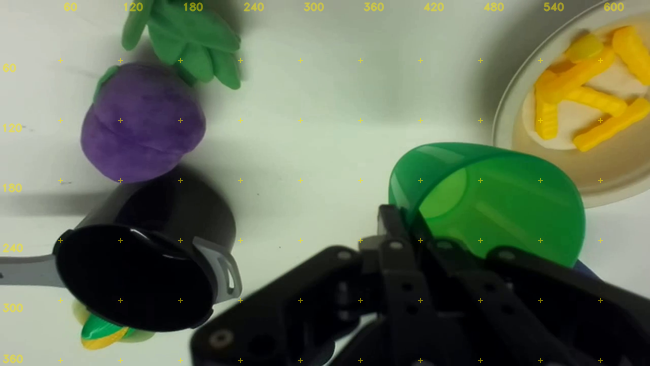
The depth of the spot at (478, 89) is 10.8in.
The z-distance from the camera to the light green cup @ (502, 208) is 7.7in.
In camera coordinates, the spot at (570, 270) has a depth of 4.4in.
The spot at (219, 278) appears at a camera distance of 10.9in.
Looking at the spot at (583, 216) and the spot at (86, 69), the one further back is the spot at (86, 69).
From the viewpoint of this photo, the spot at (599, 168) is 11.8in away.
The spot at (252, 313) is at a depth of 3.7in.
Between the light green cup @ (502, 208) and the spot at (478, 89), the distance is 4.6in.
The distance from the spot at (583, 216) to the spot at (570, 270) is 2.4in.
